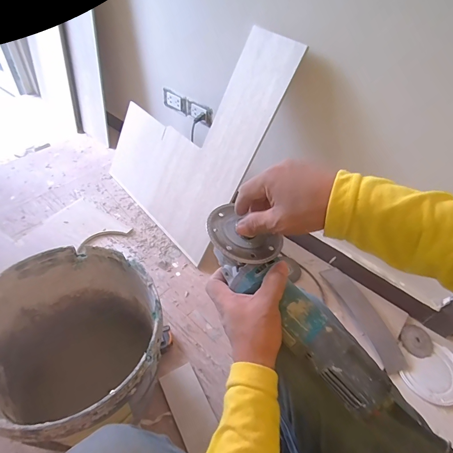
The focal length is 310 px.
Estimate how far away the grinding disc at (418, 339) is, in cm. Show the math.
Endpoints: (402, 327), (430, 355)
Physical size: about 11.1 cm
Size in pixels = sqrt((430 - 402)^2 + (355 - 327)^2) = 40 px
Depth = focal length * physical size / size in pixels = 310 * 11.1 / 40 = 86.0 cm
